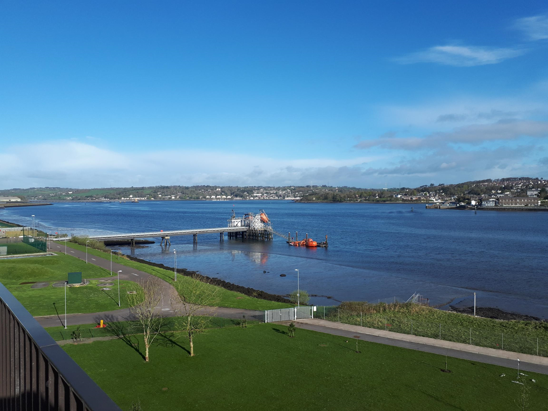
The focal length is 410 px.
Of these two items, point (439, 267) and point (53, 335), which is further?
point (439, 267)

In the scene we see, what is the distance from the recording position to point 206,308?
36312 mm

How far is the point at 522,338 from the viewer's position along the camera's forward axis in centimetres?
3061

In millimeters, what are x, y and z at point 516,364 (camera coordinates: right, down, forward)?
(14536, 9513, 24625)

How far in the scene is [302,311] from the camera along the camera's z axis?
34844 millimetres

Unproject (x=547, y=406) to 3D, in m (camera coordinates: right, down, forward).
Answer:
(12.89, 9.50, 19.42)

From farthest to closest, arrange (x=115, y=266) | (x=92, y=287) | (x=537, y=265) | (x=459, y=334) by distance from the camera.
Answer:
1. (x=537, y=265)
2. (x=115, y=266)
3. (x=92, y=287)
4. (x=459, y=334)

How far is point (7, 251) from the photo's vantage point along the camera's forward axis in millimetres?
59469

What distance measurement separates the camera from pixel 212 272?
63125 mm

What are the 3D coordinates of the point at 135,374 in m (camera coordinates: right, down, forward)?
(-7.50, 9.17, 22.36)

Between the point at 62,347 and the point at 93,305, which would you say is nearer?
the point at 62,347

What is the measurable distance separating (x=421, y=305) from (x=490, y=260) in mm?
40261

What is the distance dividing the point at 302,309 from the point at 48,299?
22968mm

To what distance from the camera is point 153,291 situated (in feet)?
98.7

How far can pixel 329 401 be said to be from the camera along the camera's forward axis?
19844 mm

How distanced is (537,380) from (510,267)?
49.3 m

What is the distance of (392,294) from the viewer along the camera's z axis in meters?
50.0

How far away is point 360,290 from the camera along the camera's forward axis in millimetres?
52000

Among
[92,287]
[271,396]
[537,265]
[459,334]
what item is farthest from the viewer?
[537,265]

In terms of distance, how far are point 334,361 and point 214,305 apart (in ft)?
52.2

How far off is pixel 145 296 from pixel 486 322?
2833 centimetres

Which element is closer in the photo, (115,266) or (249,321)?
(249,321)

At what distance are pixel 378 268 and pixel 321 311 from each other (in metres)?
33.3
